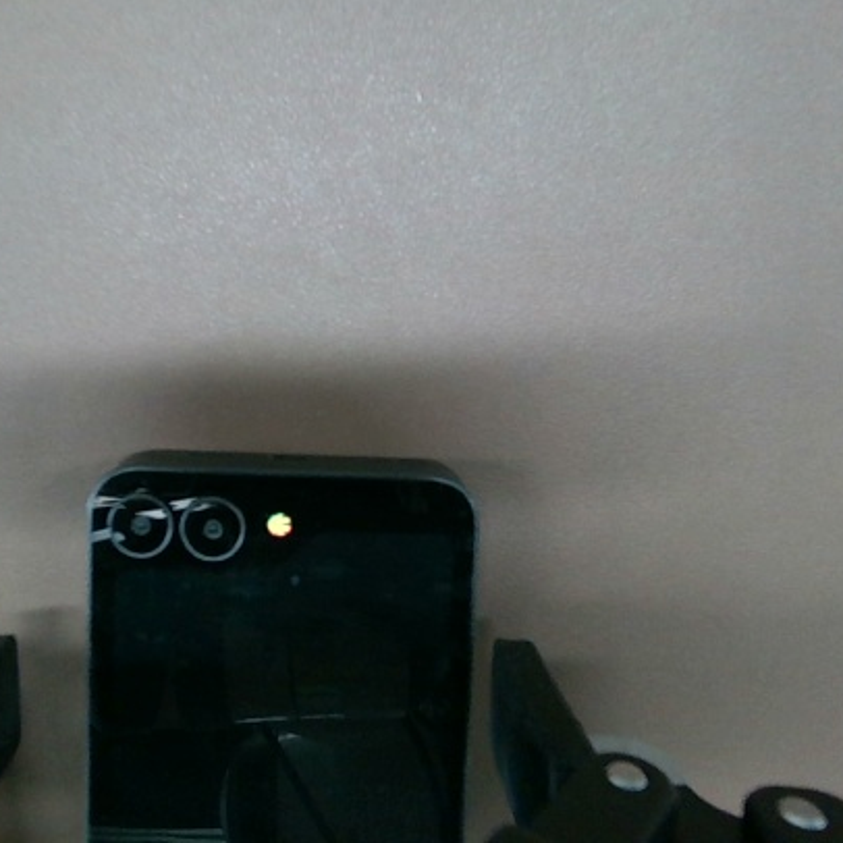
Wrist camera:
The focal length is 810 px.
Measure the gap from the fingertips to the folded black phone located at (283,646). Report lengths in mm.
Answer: approximately 23 mm
